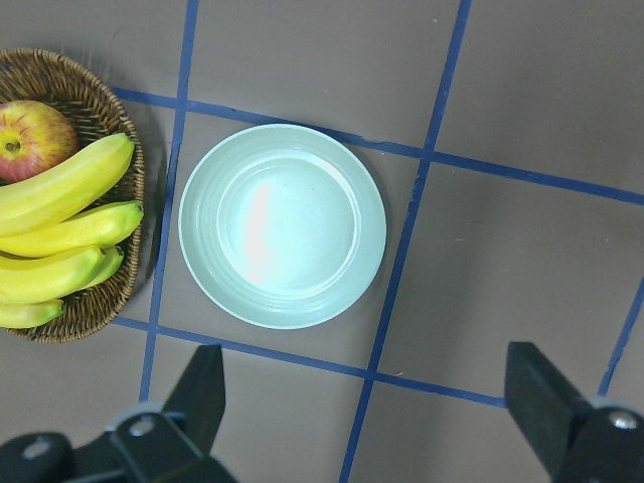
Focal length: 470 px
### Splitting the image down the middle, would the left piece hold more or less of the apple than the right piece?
more

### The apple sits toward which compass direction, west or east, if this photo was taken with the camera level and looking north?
west

